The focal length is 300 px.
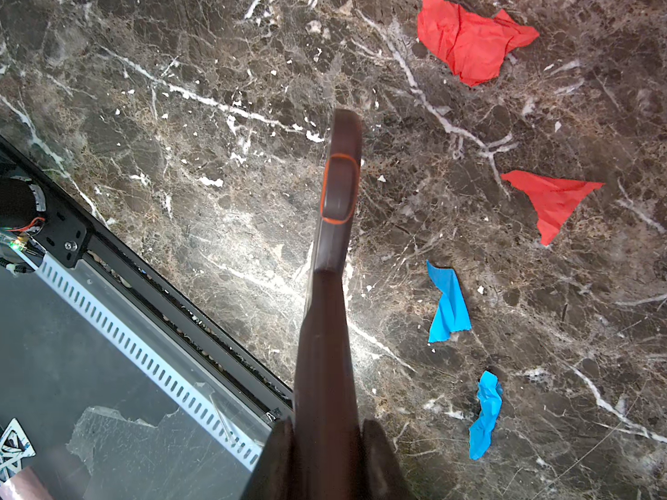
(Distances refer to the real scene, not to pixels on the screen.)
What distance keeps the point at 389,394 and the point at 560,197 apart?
0.257m

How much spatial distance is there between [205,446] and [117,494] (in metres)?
0.194

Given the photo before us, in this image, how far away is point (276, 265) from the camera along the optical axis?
36.2 centimetres

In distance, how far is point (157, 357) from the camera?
0.406m

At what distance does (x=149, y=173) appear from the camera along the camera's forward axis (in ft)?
1.259

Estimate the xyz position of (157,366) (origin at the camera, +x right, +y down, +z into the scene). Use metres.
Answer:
(-0.244, 0.152, 0.407)

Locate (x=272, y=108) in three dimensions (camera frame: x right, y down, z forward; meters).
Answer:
(-0.069, -0.147, 0.345)

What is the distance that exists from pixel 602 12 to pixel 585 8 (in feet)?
0.045

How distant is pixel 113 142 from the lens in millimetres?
389

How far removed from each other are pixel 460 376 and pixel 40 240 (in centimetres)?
57.7

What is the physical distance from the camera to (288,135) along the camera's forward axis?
344 mm

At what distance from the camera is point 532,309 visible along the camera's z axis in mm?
311

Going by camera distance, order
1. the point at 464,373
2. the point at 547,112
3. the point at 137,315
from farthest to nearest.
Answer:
the point at 137,315, the point at 464,373, the point at 547,112

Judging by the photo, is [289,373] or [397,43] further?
[289,373]

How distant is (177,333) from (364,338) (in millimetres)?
253

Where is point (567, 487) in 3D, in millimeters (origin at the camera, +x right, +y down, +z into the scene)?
(248, 236, 319)

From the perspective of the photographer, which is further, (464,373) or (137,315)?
(137,315)

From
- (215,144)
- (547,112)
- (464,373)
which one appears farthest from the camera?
(215,144)

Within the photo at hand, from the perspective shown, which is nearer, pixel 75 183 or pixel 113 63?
pixel 113 63

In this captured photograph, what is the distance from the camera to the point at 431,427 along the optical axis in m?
0.342

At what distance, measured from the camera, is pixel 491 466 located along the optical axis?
333 mm

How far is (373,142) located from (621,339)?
30.1 cm

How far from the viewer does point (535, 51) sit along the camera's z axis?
0.958ft
